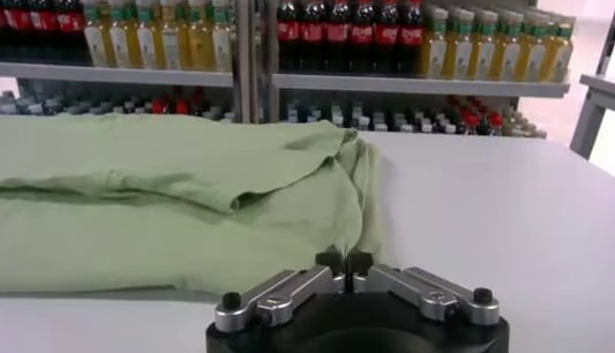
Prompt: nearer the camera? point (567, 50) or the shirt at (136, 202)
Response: The shirt at (136, 202)

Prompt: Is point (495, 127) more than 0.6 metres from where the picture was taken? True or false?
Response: True

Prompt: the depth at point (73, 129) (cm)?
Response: 42.4 centimetres

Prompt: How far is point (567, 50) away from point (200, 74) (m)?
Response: 1.061 metres

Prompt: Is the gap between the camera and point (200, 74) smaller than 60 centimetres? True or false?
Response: False

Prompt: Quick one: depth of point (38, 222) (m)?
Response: 0.267 metres

